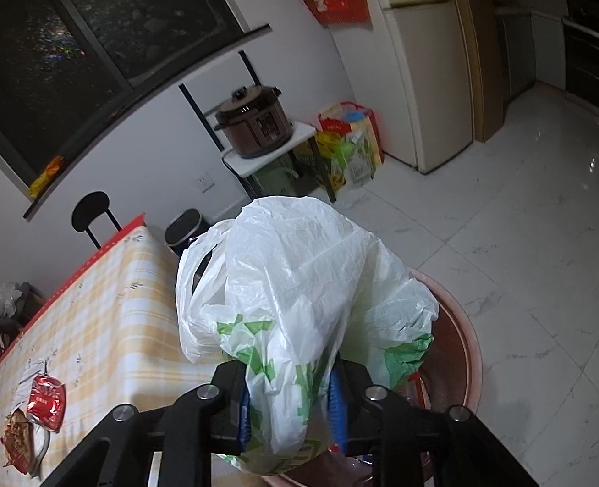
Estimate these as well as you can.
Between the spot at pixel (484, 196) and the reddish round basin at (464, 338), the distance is 1222 millimeters.
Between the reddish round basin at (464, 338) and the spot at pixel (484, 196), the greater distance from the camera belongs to the spot at pixel (484, 196).
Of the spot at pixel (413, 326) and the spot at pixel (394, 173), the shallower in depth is the spot at pixel (413, 326).
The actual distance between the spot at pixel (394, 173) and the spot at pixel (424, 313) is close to 1471 millimeters.
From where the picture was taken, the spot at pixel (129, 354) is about 263 millimeters away.
